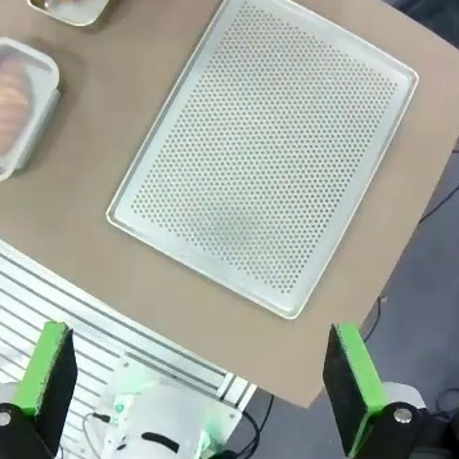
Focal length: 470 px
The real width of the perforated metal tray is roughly 306 mm.
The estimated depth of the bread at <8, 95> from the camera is 628 mm.
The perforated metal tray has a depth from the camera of 646 mm.
